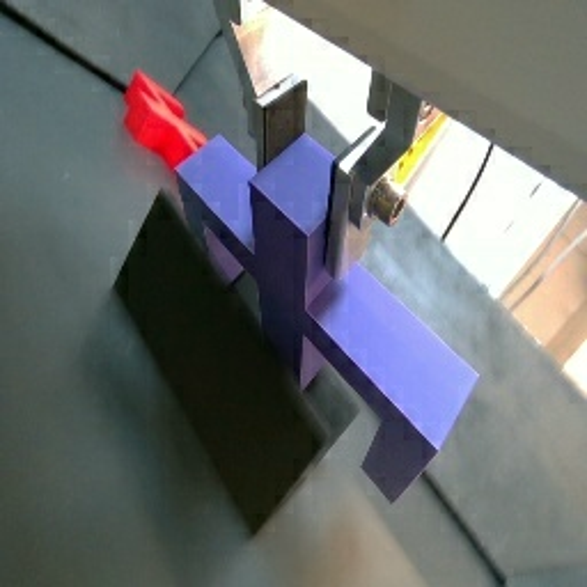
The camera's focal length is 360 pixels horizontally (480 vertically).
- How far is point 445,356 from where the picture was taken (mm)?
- It's roughly 142 millimeters from the lens.
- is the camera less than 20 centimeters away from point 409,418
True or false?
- true
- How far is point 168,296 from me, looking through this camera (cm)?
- 17.4 centimeters, roughly.
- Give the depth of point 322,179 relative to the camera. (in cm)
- 13.6 centimeters, roughly.
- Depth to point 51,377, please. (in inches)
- It's about 5.2 inches away.
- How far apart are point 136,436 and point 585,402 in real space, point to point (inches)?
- Around 18.0 inches.
